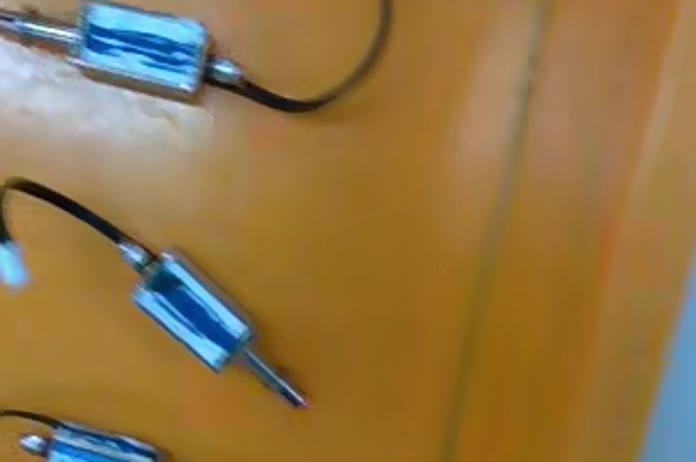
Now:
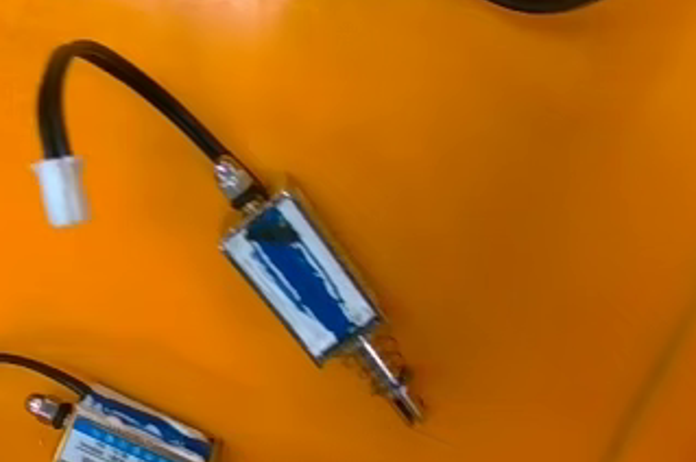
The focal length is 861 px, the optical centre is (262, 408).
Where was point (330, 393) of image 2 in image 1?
[237, 398]
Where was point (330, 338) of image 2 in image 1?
[221, 351]
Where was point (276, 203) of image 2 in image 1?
[162, 262]
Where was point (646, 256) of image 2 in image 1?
[437, 258]
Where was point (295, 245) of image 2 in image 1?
[181, 288]
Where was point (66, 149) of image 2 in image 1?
[9, 239]
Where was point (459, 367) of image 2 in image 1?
[325, 362]
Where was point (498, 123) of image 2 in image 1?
[309, 187]
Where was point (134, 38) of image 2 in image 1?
[54, 175]
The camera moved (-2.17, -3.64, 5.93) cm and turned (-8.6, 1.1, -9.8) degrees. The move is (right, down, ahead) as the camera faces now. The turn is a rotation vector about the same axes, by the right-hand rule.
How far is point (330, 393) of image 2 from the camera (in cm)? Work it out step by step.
Same point in image 1: (237, 398)
Lens distortion: small
Corrected for the turn = (237, 398) rotated by (8.6, -1.1, 9.8) degrees = (233, 262)
Parallax in y = 262 - 393 = -131 px
Pixels from centre = 262 - 408 = -146 px
Depth = (focal length × move down - pixels from centre × move ahead) / parallax = (861 × (-3.64) - (-146) × 5.93) / (-131) = (-3134.04 - (-865.78)) / (-131) = -2268.26 / (-131) = 17.3 cm
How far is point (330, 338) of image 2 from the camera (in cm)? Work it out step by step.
Same point in image 1: (221, 351)
Lens distortion: small
Corrected for the turn = (221, 351) rotated by (8.6, -1.1, 9.8) degrees = (225, 212)
Parallax in y = 212 - 338 = -126 px
Pixels from centre = 212 - 408 = -196 px
Depth = (focal length × move down - pixels from centre × move ahead) / parallax = (861 × (-3.64) - (-196) × 5.93) / (-126) = (-3134.04 - (-1162.28)) / (-126) = -1971.76 / (-126) = 15.6 cm
